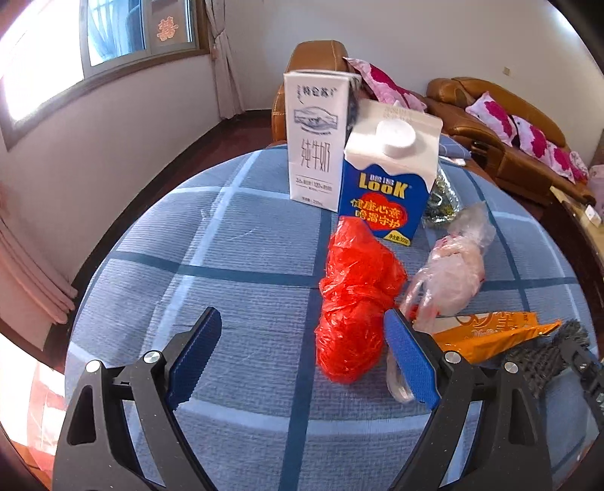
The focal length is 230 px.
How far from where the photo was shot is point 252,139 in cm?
175.0

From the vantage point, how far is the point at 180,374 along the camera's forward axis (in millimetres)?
65

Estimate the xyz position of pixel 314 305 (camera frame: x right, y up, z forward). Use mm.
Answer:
(8, -40, 159)

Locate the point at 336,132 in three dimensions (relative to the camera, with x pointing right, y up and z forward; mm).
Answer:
(27, 90, 164)

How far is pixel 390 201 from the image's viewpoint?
0.173 meters

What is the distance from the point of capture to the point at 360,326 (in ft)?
0.348

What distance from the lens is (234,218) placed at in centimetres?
21.5

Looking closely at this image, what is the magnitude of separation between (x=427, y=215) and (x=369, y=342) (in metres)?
0.168

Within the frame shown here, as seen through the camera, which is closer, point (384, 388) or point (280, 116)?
point (384, 388)

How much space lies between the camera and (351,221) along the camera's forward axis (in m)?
0.125

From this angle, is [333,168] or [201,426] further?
[333,168]

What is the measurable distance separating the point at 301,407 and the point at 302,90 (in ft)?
0.709

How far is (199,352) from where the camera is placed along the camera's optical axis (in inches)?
3.25

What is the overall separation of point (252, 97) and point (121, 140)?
1.488 m

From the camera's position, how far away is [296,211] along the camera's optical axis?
0.224 metres

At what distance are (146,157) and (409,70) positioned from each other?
233.7 cm

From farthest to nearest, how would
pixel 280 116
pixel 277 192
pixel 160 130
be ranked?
pixel 160 130, pixel 280 116, pixel 277 192

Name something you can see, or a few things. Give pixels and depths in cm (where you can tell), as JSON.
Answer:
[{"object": "clear plastic bag", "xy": [449, 268]}, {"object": "red plastic bag", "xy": [355, 298], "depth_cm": 11.2}, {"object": "white milk carton", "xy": [315, 140], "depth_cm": 17.7}, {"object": "blue Look carton", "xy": [385, 185], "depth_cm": 16.5}, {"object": "orange foil wrapper", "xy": [491, 332], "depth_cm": 11.4}]
